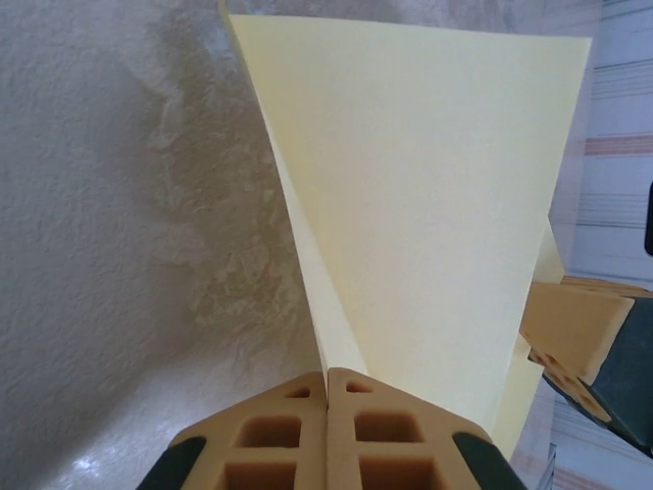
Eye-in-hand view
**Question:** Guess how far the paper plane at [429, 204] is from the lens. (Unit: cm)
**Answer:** 16.4 centimeters.

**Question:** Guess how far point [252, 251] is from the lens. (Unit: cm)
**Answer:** 11.3 centimeters.

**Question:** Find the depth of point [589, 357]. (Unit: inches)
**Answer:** 5.7 inches.

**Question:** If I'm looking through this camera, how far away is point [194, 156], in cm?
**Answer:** 9.6 centimeters.

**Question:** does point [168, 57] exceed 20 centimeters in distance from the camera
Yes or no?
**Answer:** No.

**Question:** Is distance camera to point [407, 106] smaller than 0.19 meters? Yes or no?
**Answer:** Yes.

